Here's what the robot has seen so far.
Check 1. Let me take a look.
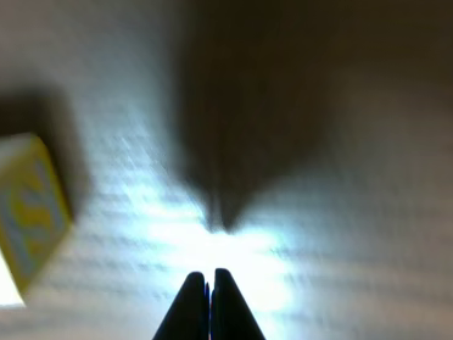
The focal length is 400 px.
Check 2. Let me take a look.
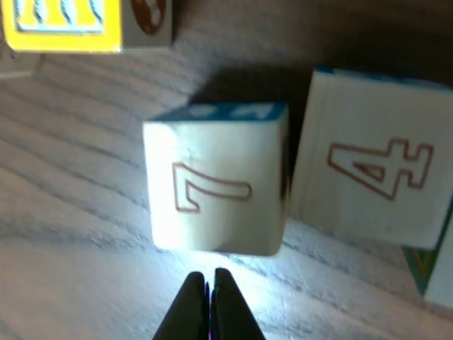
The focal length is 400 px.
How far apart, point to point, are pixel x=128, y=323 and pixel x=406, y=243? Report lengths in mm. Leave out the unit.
100
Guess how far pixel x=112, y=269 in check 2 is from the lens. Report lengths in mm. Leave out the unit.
133
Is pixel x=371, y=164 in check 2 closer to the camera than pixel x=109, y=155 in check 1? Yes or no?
Yes.
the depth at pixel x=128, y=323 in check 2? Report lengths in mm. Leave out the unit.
139
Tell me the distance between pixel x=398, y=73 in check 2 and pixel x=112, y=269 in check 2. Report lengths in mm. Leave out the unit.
105
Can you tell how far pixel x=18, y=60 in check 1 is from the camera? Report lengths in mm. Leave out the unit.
94
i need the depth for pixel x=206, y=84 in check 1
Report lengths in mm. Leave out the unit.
93
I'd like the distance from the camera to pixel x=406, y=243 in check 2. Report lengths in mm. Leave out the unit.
78
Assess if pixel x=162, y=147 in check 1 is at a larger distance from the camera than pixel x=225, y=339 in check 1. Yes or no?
Yes.
